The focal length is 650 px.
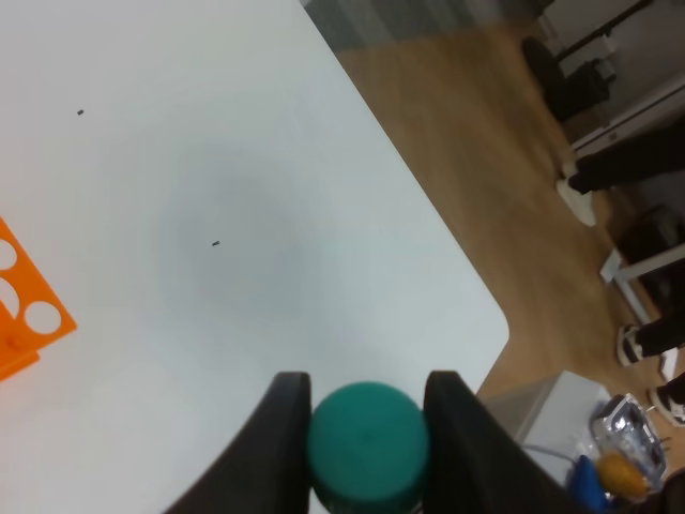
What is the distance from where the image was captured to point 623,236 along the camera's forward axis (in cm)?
411.0

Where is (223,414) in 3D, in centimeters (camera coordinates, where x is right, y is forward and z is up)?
(-8.0, 41.4, -9.8)

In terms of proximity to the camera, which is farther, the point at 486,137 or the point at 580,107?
the point at 580,107

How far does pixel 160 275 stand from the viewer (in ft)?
1.40

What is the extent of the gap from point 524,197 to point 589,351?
0.81 meters

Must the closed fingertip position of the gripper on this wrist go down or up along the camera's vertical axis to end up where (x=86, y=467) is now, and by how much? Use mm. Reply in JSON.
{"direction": "down", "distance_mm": 77}

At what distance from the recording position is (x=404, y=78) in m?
2.86

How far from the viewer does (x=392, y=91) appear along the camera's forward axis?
273.1 centimetres

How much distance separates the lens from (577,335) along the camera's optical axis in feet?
9.86

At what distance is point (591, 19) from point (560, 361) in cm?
277.7

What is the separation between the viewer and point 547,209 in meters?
3.41

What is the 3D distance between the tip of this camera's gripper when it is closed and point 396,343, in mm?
454

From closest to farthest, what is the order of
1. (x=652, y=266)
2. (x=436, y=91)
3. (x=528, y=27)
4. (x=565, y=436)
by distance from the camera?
1. (x=565, y=436)
2. (x=436, y=91)
3. (x=652, y=266)
4. (x=528, y=27)

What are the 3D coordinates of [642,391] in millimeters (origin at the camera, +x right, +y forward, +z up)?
(1472, 3279, -652)

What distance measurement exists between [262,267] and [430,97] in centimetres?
262.7

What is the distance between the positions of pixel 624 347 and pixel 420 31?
1920mm

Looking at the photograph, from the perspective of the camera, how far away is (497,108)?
138.59 inches

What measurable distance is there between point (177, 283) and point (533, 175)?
326.8 centimetres

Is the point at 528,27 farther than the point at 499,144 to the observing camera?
Yes

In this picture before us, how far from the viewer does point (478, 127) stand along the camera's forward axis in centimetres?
322.1

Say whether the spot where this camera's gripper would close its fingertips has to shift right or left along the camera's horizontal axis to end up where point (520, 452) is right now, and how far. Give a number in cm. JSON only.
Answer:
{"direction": "right", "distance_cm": 2.1}

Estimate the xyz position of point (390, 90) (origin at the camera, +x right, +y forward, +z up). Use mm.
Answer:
(174, 2720, 713)

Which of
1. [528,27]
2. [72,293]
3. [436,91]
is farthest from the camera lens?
[528,27]

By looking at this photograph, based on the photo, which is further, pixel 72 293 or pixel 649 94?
pixel 649 94

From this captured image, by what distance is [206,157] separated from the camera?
50.3 cm

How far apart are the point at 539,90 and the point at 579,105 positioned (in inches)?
10.69

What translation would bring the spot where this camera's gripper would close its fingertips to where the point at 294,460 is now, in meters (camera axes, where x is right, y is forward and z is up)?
(-0.012, -0.024, 0.000)
